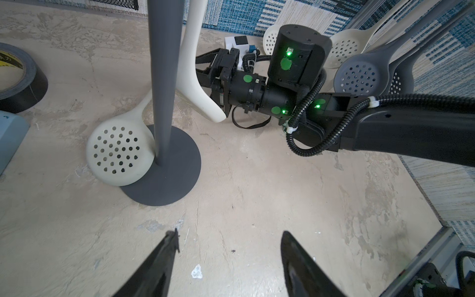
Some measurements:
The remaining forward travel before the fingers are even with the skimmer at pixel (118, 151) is 15.1 cm.
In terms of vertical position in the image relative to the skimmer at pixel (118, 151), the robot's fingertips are further down.
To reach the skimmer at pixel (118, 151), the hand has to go left.
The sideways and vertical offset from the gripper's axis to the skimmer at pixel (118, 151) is 16.3 cm to the left and 3.1 cm down.
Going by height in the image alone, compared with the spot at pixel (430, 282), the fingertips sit higher.
